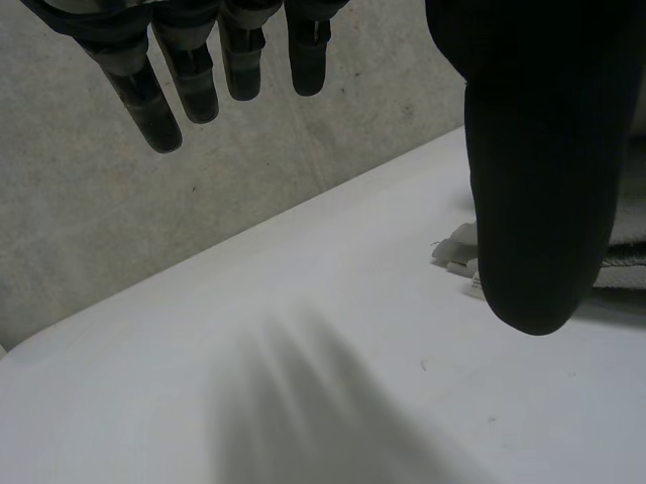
**Question:** Determine whether the spot at [165, 450] is positioned farther from the camera than the spot at [69, 436]. True or false?
**Answer:** False

**Question:** Determine whether the spot at [334, 29] is positioned farther from the camera than the spot at [402, 233]. True or false?
**Answer:** True

**Question:** Determine whether the spot at [441, 201] is positioned farther from the camera than the spot at [45, 132]. True or false?
**Answer:** False

**Question:** For this image, determine the depth of the spot at [112, 200].
**Answer:** Approximately 611mm.

**Question:** what's the real distance the spot at [112, 200] to the spot at [402, 233]
**Answer:** I get 456mm.

